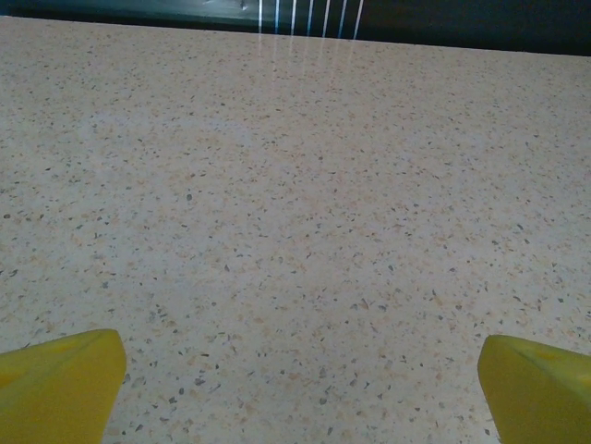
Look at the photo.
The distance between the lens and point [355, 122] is 11.4 inches.
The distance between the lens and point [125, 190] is 8.7 inches.
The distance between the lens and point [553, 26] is 16.9 inches.
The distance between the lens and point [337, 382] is 6.2 inches.
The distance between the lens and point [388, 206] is 9.1 inches.
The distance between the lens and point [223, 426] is 5.6 inches.
